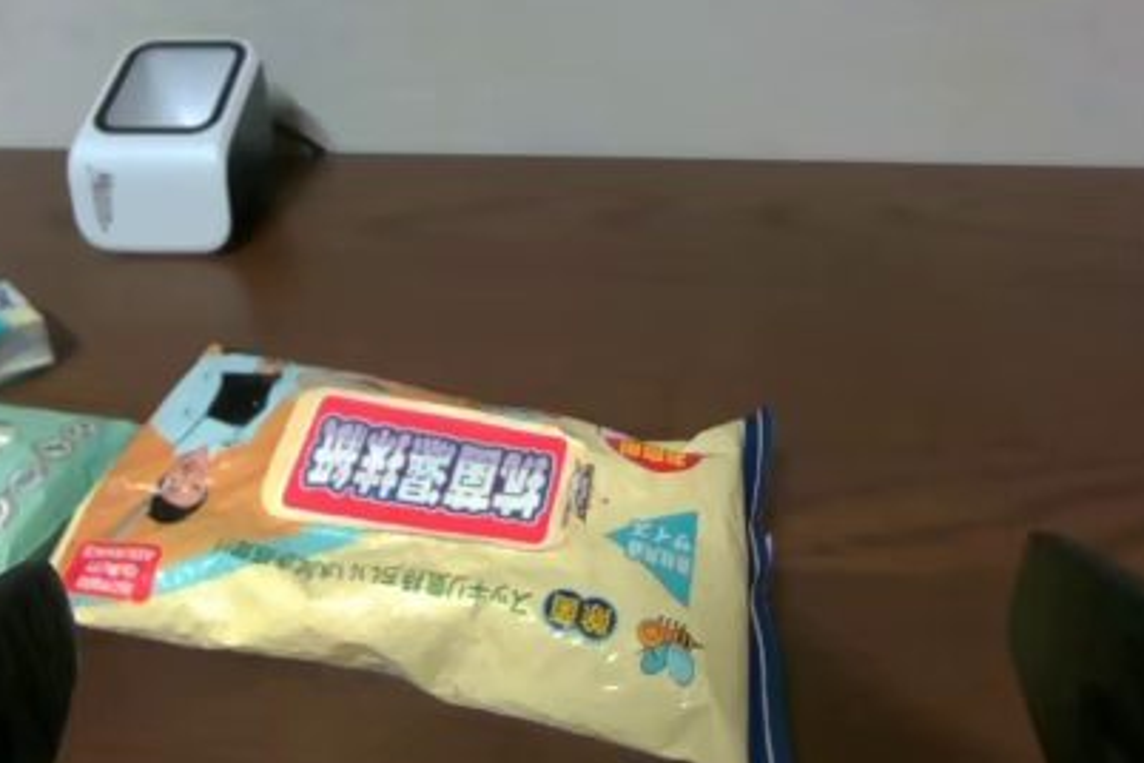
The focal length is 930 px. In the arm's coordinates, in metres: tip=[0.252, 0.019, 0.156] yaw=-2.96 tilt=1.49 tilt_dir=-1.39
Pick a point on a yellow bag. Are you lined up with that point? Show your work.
Yellow bag: pixel (359, 522)
Where the gripper would land if lowered vertically: below the picture
Gap right in the picture ≈ -0.050 m
Gap up in the picture ≈ 0.138 m
Picture right, in the arm's axes = (cos(yaw), sin(yaw)) = (cos(-2.96), sin(-2.96)) = (-0.984, -0.181)
Picture up, in the arm's axes = (-sin(yaw), cos(yaw)) = (0.181, -0.984)
Move = gap right × picture right + gap up × picture up = -0.050 × (-0.984, -0.181) + 0.138 × (0.181, -0.984) = (0.074, -0.127) m
New position = tip + move = (0.252, 0.019) + (0.074, -0.127) = (0.326, -0.108) m
Distance to move = √(0.074² + (-0.127)²) = 0.147 m
Lined up (within 0.02 m)? 0.147 ≥ 0.02, so no
